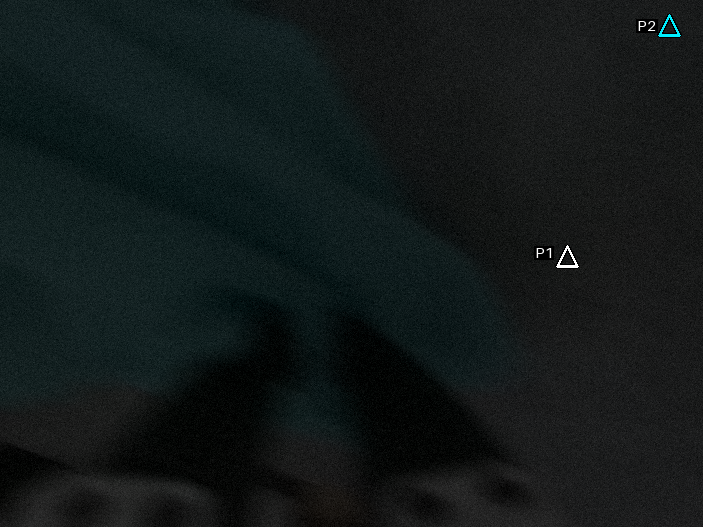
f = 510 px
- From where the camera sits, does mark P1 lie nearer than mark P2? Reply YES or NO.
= NO.
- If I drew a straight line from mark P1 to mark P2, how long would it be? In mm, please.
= 52
